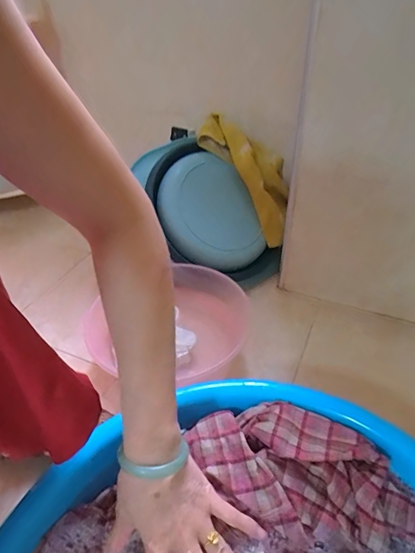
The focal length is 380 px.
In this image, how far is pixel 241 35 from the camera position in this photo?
787mm

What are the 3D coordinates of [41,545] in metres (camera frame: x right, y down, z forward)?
(-0.161, 0.262, 0.367)

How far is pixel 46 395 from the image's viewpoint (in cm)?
29.8

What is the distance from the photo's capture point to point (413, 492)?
395 millimetres

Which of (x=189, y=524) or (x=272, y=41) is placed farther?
(x=272, y=41)

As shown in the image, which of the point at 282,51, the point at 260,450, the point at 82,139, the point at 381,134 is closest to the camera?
the point at 82,139

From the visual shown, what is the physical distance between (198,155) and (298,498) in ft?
2.155

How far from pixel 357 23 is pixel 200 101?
59.8cm

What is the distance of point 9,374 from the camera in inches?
10.60

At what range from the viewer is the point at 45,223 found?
93.8 cm

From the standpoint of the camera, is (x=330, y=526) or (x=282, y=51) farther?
(x=282, y=51)

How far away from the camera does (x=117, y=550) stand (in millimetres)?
357

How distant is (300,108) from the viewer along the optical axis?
0.679 meters

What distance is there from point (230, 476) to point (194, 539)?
0.223 ft

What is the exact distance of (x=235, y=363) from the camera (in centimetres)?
67.2

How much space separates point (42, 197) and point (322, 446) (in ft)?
1.186

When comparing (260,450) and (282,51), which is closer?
(260,450)

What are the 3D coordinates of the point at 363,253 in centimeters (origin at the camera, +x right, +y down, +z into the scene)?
(31.2, -4.6, 75.3)

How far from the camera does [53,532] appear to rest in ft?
1.223

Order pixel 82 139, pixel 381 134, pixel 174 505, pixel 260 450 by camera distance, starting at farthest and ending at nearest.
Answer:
pixel 381 134
pixel 260 450
pixel 174 505
pixel 82 139

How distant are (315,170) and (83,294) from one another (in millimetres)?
653

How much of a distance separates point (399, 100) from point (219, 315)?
462mm

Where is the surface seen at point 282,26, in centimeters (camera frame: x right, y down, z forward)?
(13.0, -43.2, 65.1)
